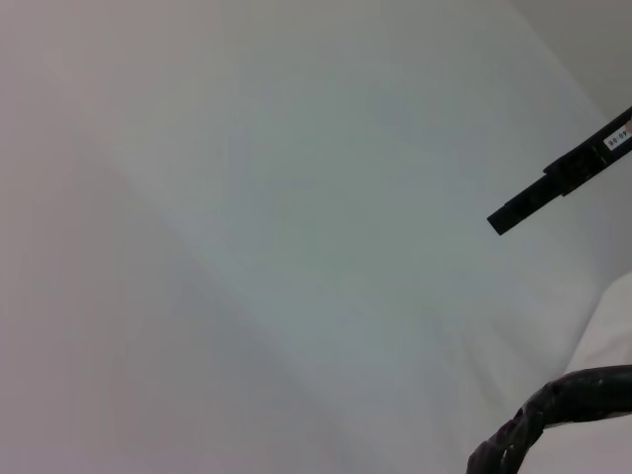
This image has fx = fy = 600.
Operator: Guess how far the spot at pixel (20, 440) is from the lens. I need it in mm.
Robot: 319
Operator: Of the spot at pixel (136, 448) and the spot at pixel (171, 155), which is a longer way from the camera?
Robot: spot at pixel (171, 155)
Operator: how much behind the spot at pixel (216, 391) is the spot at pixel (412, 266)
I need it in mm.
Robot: 128
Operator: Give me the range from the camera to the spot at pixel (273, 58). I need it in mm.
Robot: 497
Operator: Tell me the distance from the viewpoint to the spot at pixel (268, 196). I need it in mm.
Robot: 465
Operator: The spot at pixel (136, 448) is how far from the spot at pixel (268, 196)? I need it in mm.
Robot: 203
